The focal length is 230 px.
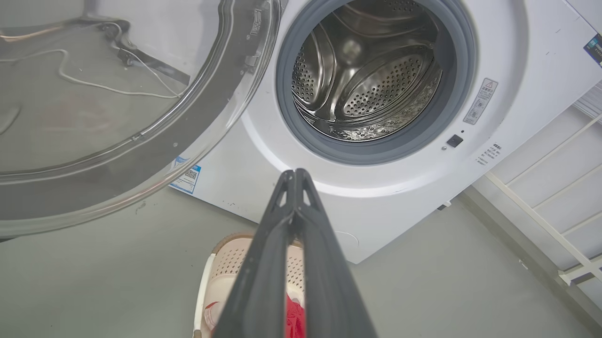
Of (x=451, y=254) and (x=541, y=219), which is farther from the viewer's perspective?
(x=541, y=219)

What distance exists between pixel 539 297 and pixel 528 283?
8.0 cm

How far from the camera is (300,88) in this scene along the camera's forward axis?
0.804 m

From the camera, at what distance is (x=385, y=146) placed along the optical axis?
19.90 inches

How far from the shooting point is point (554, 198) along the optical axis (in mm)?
1380

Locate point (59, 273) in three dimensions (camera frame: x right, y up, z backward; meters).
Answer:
(-0.446, -0.207, -0.402)

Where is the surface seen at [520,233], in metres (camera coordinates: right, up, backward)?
(1.520, -0.490, -1.519)

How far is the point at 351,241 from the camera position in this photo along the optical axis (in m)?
0.647

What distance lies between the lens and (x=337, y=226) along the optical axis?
0.611m

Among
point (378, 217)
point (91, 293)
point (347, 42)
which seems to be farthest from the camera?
point (347, 42)

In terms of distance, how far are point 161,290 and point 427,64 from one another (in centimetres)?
92.0

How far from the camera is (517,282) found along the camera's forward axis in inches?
45.37

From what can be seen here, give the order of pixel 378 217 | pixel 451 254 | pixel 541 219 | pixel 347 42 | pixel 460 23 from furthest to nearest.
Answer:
1. pixel 541 219
2. pixel 451 254
3. pixel 347 42
4. pixel 378 217
5. pixel 460 23

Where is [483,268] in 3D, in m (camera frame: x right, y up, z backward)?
(0.904, -0.522, -1.098)

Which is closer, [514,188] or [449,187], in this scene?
[449,187]

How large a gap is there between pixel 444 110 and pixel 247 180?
0.440 m

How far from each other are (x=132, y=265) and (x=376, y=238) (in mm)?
577

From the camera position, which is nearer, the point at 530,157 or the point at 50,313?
the point at 50,313

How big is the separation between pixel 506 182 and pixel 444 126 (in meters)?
1.628

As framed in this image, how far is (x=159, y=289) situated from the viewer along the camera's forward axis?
1.510 ft

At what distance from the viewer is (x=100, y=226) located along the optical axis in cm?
49.3

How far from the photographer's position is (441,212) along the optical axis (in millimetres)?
1296

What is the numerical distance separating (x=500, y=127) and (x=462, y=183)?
5.41 inches
